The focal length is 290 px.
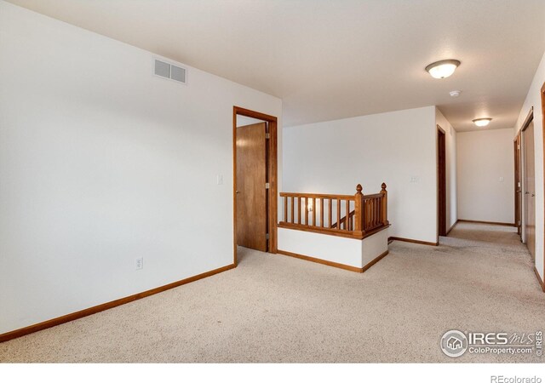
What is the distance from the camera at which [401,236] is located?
17.0 ft

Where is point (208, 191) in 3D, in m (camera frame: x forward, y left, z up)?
(3.36, 0.74, 0.00)

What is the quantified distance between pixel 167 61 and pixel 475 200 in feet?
25.6

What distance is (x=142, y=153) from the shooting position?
2.75 meters

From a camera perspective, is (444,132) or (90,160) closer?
(90,160)

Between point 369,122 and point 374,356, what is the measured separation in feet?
14.7

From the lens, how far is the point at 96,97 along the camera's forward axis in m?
2.45

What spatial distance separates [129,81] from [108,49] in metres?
0.29

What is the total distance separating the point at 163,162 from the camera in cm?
291

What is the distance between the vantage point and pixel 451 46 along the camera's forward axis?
8.71 feet

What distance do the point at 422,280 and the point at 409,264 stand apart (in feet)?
2.00

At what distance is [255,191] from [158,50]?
7.60 ft

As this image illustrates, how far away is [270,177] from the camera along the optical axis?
4305 mm

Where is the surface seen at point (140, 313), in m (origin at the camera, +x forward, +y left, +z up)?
(2.44, 1.11, -1.03)

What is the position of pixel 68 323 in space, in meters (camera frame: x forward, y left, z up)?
(2.26, 1.59, -1.03)

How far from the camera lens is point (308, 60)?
296 centimetres

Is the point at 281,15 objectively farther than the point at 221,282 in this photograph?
No

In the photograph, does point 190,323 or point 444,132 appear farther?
point 444,132

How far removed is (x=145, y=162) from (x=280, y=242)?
2301 millimetres

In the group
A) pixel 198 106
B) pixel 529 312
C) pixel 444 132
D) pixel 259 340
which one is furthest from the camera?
pixel 444 132

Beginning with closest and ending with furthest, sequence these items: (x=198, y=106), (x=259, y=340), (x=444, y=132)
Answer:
(x=259, y=340) → (x=198, y=106) → (x=444, y=132)

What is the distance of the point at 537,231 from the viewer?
3338 millimetres

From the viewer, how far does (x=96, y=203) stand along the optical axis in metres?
2.45
